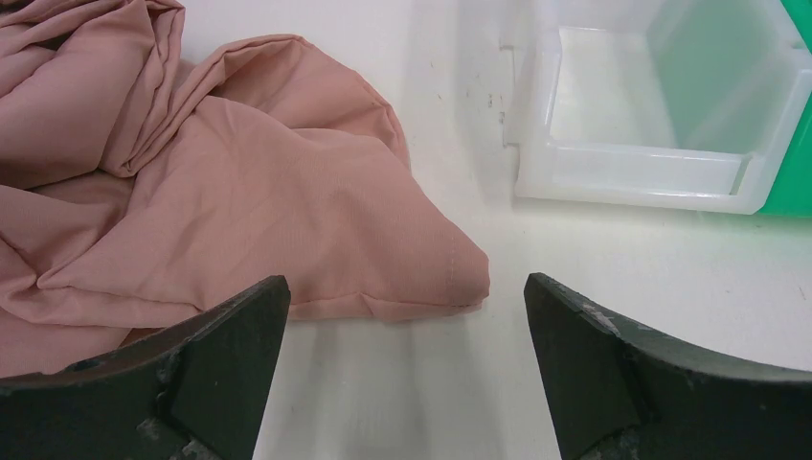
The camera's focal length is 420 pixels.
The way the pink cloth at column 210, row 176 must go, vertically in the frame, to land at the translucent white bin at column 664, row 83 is up.
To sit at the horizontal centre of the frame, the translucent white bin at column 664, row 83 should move left.
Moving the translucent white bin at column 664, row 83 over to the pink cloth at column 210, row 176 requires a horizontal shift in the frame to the left.
